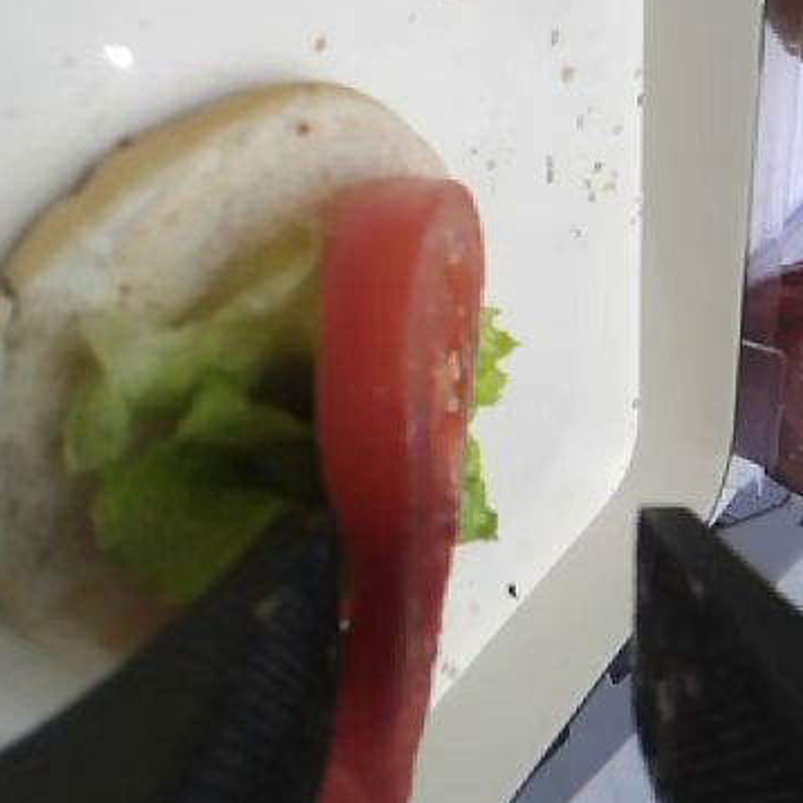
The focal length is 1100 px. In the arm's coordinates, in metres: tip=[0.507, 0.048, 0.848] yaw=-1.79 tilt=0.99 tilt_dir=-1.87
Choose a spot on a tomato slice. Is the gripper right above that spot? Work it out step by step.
Tomato slice: at (400, 429)
Where the gripper would land: (432, 560)
Offset right in the image ≈ -0.004 m
Offset up in the image ≈ 0.019 m
Image right, in the arm's axes = (cos(yaw), sin(yaw)) = (cos(-1.79), sin(-1.79)) = (-0.217, -0.976)
Image up, in the arm's axes = (-sin(yaw), cos(yaw)) = (0.976, -0.217)
Move = offset right * image right + offset up * image up = -0.004 * (-0.217, -0.976) + 0.019 * (0.976, -0.217) = (0.019, 0.000) m
New position = tip + move = (0.507, 0.048) + (0.019, 0.000) = (0.526, 0.048) m
Distance to move = sqrt(0.019^2 + 0.000^2) = 0.019 m
Lined up (within 0.02 m)? 0.019 < 0.02, so yes
